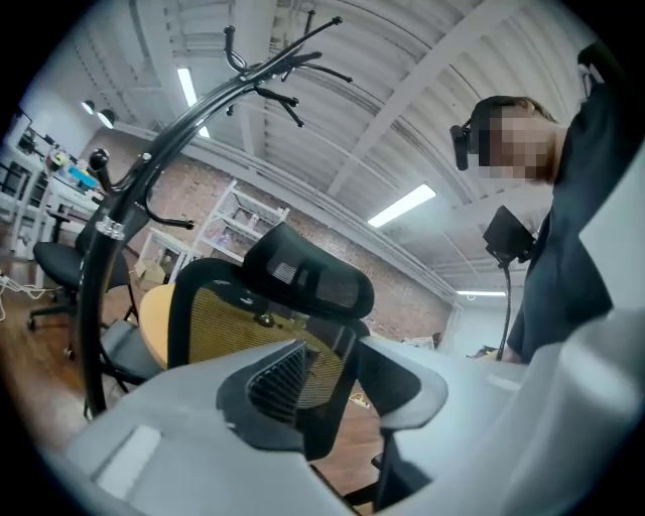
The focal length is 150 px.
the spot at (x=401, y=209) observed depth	178.5 cm.
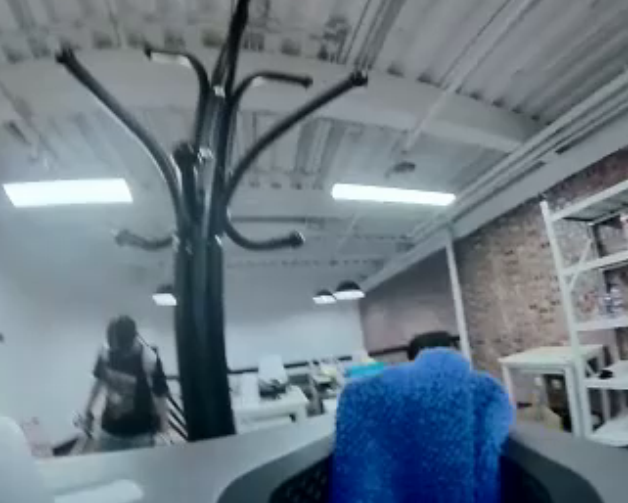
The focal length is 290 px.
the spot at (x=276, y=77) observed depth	49.7 cm.
